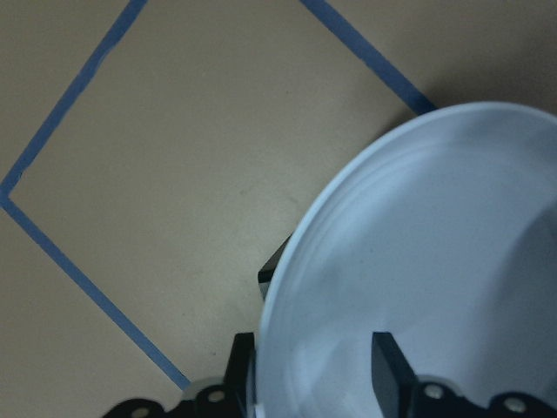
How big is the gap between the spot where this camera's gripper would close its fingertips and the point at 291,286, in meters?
0.056

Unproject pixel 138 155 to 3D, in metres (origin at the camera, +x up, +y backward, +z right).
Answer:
(0.035, -0.257, -0.090)

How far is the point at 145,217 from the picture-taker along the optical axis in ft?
0.862

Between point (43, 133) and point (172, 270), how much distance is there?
0.410 ft

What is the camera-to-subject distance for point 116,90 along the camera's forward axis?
0.253 metres

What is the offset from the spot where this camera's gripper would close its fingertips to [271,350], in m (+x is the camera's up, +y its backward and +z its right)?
(-0.015, -0.048, -0.017)

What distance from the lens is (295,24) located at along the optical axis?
0.746 ft

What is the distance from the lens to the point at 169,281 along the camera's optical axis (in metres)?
0.267

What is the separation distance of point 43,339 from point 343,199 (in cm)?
24.3

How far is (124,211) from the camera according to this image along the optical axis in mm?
265

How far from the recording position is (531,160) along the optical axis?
0.212 m

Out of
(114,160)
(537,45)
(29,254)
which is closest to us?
(537,45)

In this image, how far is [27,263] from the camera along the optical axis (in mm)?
286

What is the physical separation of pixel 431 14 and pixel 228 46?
11.3 centimetres

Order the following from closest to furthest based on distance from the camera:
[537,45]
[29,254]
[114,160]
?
[537,45], [114,160], [29,254]

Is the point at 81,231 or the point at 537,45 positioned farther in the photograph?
the point at 81,231

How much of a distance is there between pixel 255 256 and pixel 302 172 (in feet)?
0.197

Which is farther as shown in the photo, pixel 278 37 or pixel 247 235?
pixel 247 235

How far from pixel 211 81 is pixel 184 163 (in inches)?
2.05

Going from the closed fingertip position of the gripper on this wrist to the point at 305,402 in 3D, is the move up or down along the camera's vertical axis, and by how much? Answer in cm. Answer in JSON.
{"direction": "down", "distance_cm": 4.4}

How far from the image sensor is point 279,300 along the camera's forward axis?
0.209 meters

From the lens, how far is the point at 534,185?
0.215 m

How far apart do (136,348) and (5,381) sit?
11.8 centimetres

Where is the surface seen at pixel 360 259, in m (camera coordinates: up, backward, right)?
(-0.027, -0.223, 0.044)

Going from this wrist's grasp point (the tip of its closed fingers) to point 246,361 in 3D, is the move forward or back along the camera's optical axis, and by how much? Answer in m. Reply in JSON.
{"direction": "back", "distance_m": 0.027}

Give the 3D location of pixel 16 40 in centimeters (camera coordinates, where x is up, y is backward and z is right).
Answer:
(11.1, -26.2, -17.3)
